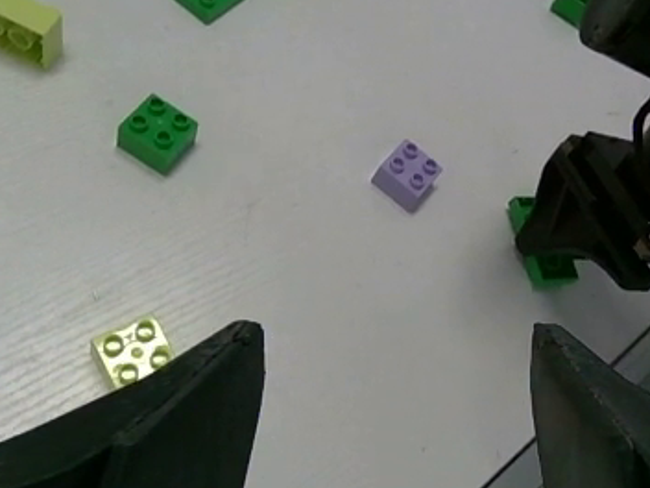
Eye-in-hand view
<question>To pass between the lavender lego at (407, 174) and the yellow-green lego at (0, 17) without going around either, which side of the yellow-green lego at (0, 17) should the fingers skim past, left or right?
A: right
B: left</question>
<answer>A</answer>
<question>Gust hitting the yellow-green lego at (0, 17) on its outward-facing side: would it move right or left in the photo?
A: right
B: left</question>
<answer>A</answer>
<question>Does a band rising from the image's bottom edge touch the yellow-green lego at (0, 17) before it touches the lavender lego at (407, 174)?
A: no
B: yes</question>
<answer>A</answer>
